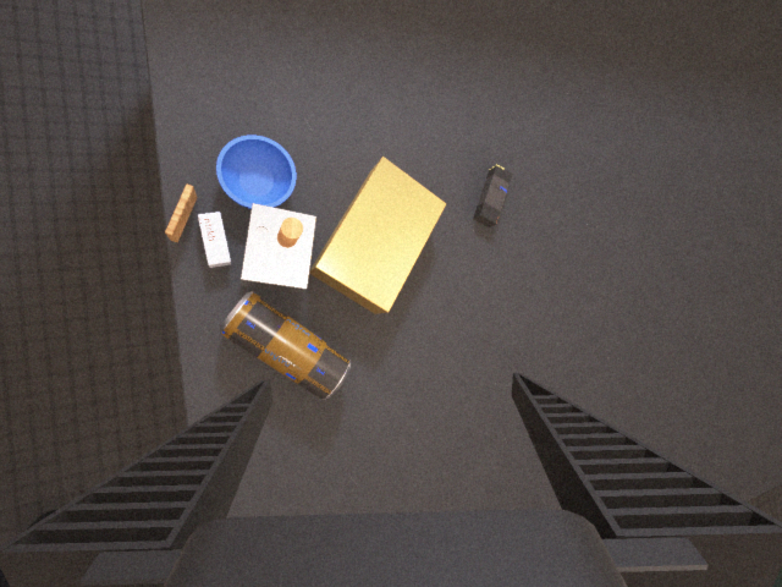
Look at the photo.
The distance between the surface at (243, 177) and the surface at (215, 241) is 8.4 cm.
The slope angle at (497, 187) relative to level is 1°.
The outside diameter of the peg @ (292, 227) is 2.0 cm.
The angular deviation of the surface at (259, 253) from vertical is 90°.
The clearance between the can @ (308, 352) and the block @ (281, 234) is 0.7 cm.
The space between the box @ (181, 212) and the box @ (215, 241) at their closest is 1.0 cm.
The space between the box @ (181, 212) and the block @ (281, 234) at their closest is 5.8 cm.
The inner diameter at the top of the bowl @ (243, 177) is 7.2 cm.
